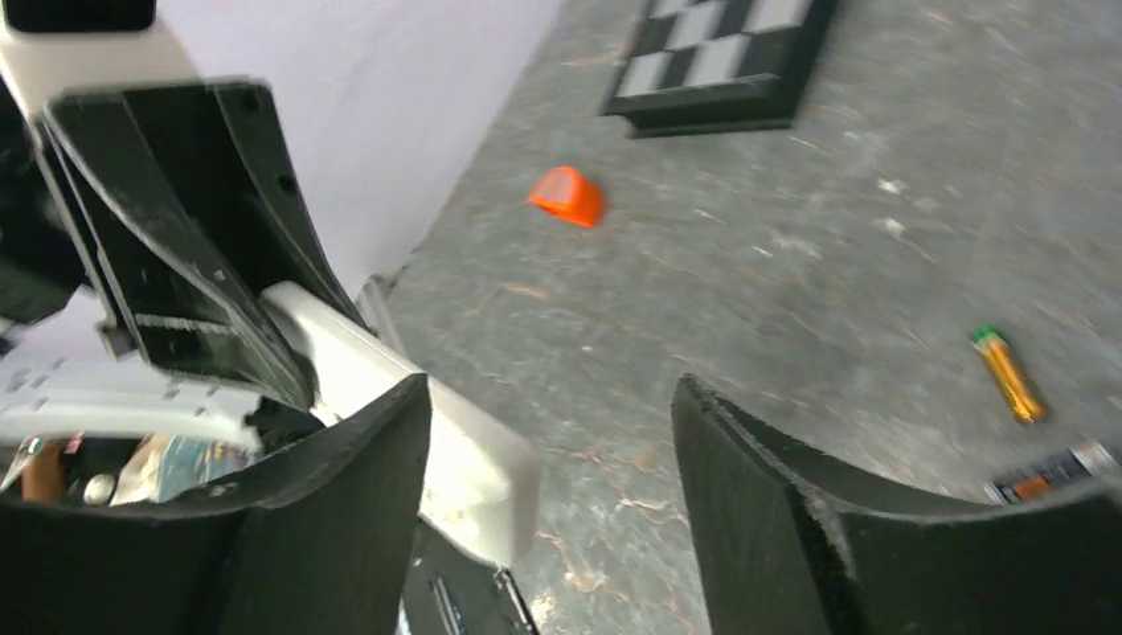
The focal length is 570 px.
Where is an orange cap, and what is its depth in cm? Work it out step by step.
Position in the image: (566, 195)
Opposite edges: (559, 217), (580, 175)
Apparent size = sqrt((580 - 559)^2 + (217 - 175)^2) = 47 px
Actual size ≈ 3.8 cm
Depth = focal length * actual size / apparent size = 570 * 3.8 / 47 = 46.1 cm
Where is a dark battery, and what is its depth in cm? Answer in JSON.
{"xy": [1085, 459], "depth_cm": 21.7}
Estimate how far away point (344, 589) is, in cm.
8.8
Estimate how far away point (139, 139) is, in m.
0.187
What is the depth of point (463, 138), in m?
0.757
